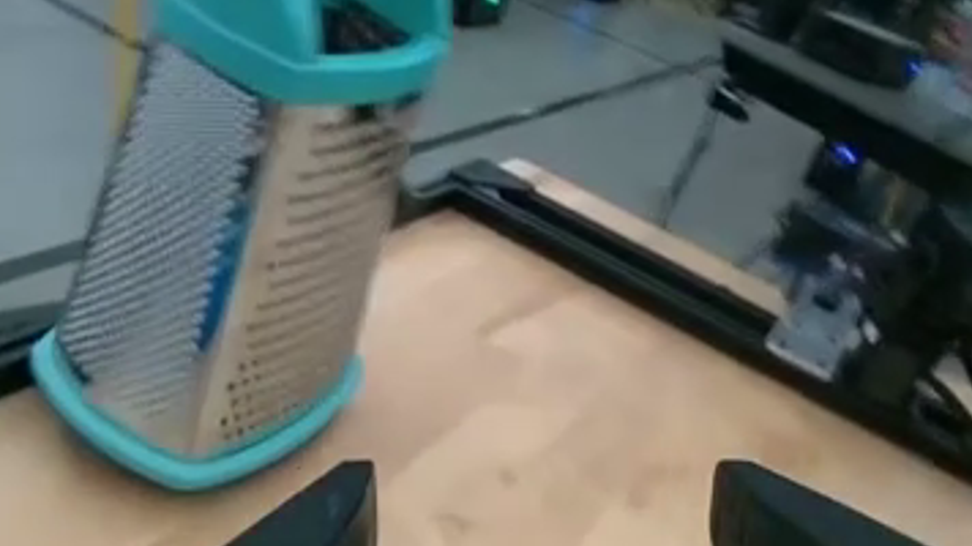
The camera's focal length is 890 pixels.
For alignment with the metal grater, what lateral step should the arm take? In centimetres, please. Around 11.8 centimetres to the left.
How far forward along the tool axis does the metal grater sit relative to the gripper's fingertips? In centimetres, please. 23.5 centimetres.
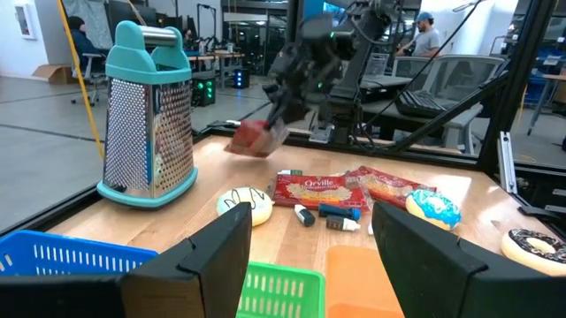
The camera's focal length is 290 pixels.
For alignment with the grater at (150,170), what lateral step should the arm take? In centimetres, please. Around 20.4 centimetres to the left.
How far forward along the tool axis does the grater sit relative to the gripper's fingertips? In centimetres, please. 28.3 centimetres.
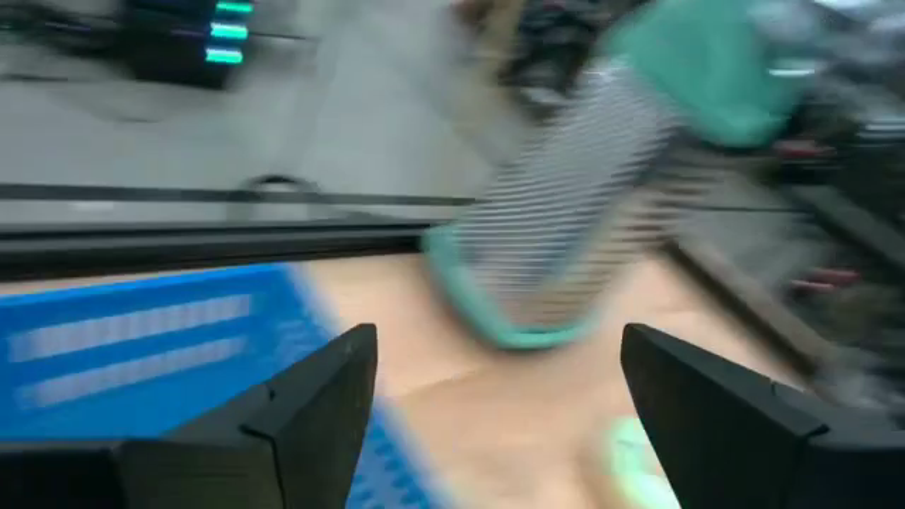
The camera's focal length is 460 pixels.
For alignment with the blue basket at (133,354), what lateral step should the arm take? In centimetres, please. Around 14.4 centimetres to the left.
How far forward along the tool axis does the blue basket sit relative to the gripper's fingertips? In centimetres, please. 6.6 centimetres.
